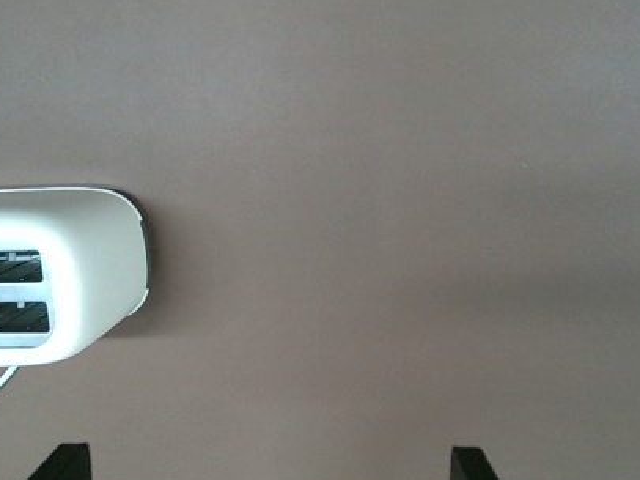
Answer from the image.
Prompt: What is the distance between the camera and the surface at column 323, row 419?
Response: 0.649 m

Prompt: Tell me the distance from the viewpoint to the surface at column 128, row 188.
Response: 0.615 m

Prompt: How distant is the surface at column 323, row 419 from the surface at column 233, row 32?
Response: 0.405 m

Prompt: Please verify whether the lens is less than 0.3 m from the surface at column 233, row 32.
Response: No

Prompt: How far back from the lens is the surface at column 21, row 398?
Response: 0.665 m

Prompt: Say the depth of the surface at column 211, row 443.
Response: 0.662 m

